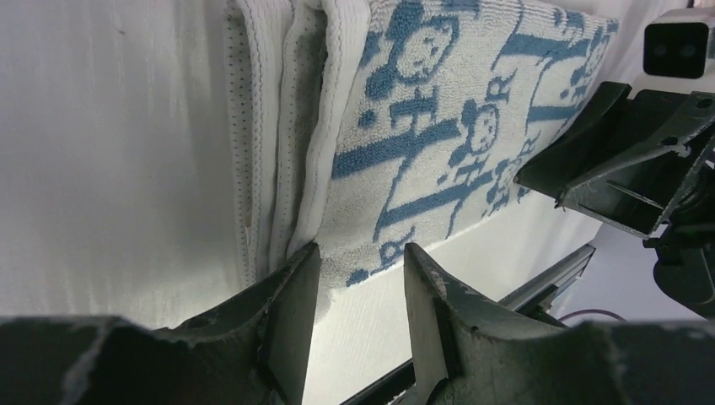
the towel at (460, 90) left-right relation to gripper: right
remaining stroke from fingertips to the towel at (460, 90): 58 mm
